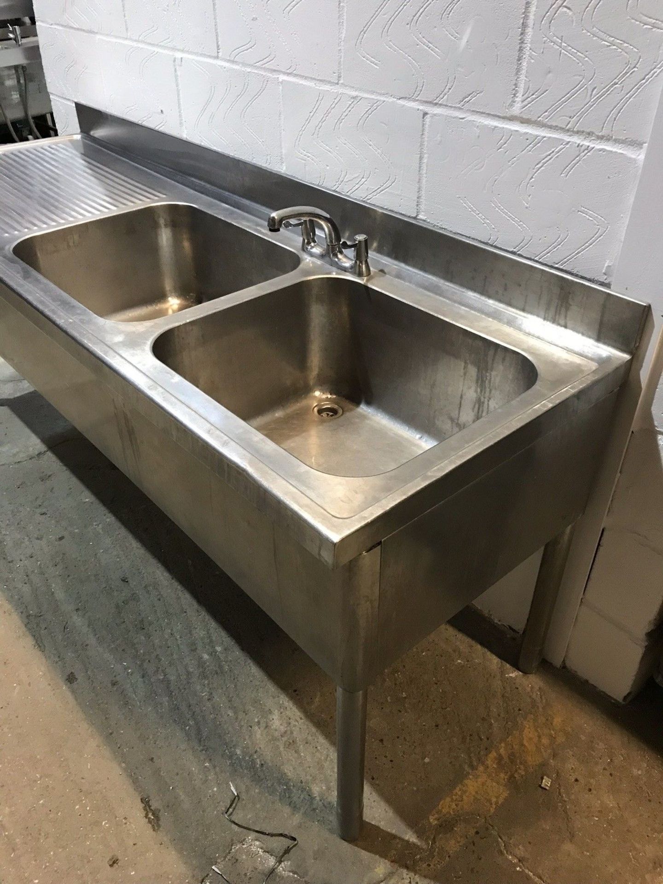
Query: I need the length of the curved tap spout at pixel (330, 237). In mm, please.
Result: Around 194mm
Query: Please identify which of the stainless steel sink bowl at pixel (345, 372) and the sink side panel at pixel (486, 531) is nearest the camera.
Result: The sink side panel
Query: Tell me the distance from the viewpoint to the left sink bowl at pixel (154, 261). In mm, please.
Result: Around 2410mm
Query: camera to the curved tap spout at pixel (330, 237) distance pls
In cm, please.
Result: Around 196.4cm
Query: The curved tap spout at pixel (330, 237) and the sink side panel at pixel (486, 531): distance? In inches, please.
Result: Around 24.8in
